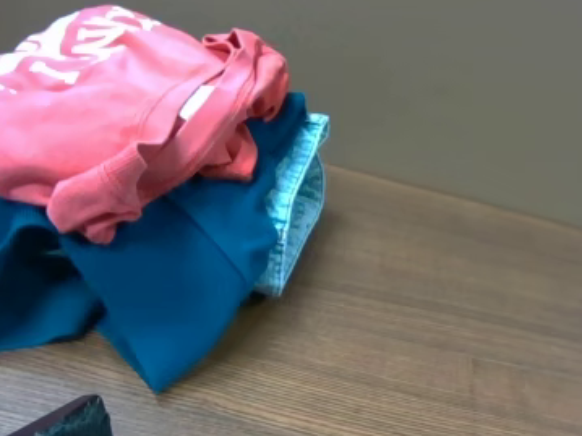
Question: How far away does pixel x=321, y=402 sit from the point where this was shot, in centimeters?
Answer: About 31.5 centimeters

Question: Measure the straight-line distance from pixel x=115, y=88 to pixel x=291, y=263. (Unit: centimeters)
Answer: About 16.8 centimeters

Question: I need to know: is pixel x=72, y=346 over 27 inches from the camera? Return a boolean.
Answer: False

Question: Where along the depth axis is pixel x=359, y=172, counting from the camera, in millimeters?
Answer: About 618 millimeters

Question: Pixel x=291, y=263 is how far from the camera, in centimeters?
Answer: About 40.4 centimeters

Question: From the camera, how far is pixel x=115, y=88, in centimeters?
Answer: About 33.1 centimeters

